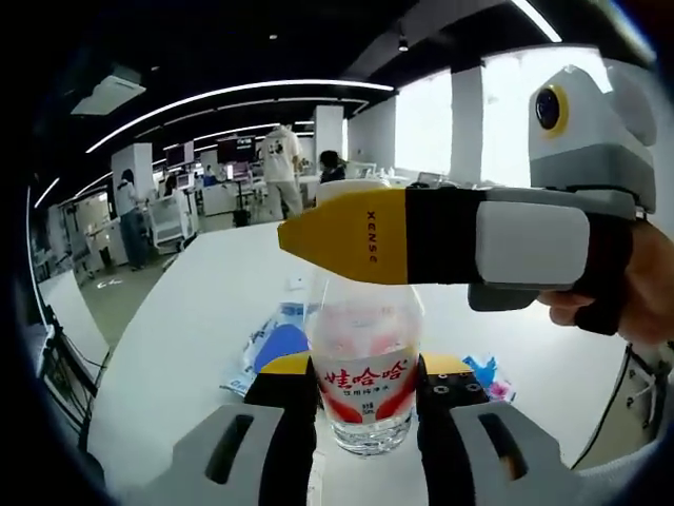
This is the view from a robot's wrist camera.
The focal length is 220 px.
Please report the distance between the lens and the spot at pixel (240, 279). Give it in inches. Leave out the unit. 20.5
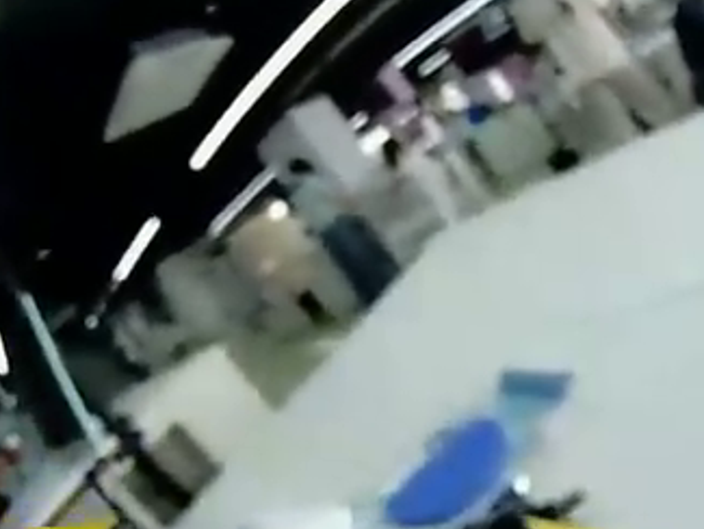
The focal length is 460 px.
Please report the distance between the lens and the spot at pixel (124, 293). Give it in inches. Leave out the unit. 186.4
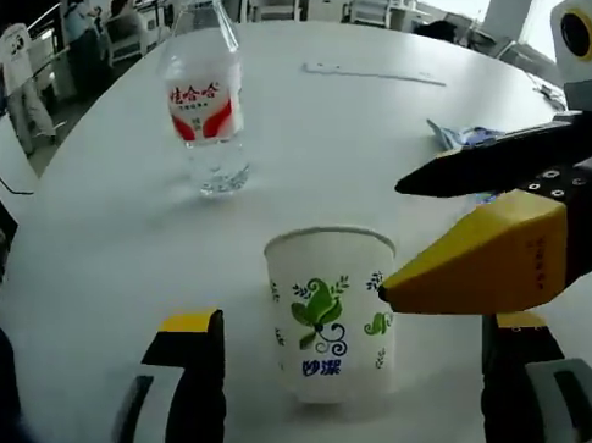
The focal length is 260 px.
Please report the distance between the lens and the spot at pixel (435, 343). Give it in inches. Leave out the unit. 5.5
